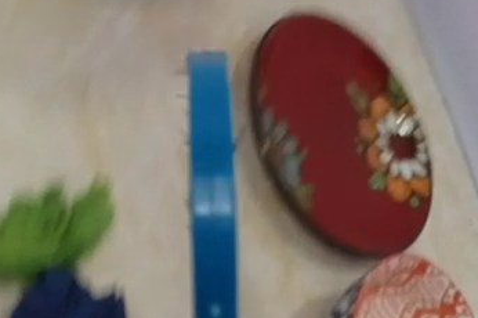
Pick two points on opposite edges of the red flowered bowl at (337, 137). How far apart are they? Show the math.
Actual size ≈ 15.8 cm
Edge pixels: (268, 30), (410, 244)
Apparent size = √((410 - 268)² + (244 - 30)²) = 257 px
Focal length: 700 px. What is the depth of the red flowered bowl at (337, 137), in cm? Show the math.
Distance = focal length · actual size / apparent size = 700 · 15.8 / 257 = 43.0 cm
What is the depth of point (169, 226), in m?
0.342
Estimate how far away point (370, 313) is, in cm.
38.0
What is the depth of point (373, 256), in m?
0.403
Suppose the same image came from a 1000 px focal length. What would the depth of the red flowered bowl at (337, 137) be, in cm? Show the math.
Distance = focal length · actual size / apparent size = 1000 · 15.8 / 257 = 61.5 cm
